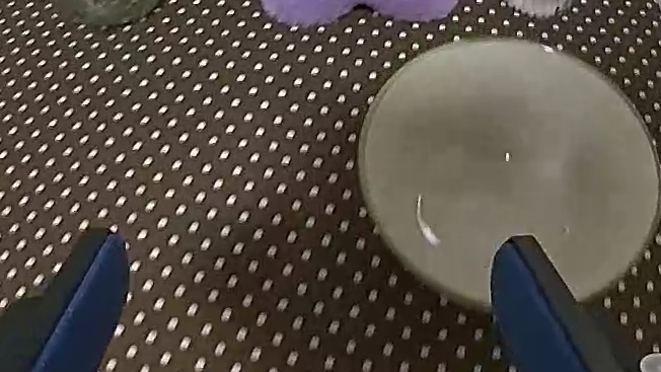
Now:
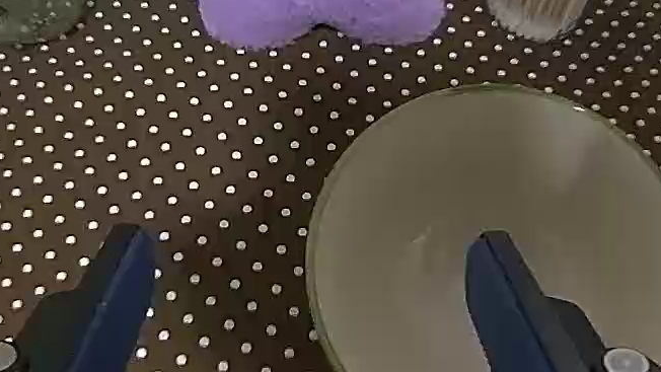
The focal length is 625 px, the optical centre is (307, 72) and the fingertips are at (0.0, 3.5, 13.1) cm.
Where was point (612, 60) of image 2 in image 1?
[603, 32]
